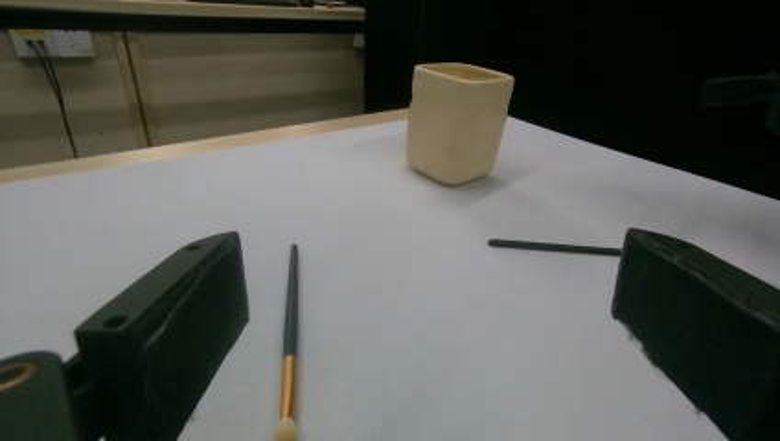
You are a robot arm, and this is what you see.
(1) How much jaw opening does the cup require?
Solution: 9.7 cm
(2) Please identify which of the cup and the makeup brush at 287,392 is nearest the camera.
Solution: the makeup brush
